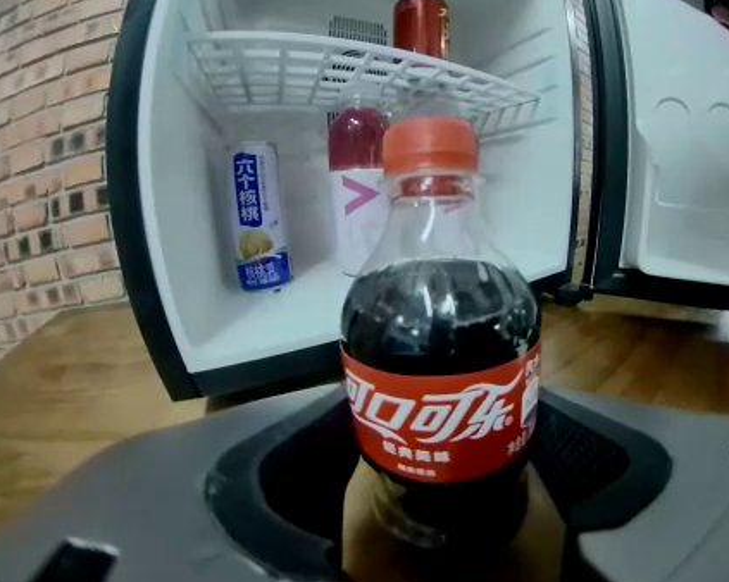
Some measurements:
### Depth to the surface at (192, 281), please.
18.0 cm

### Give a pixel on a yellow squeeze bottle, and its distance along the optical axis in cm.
I can't find the yellow squeeze bottle in this picture.

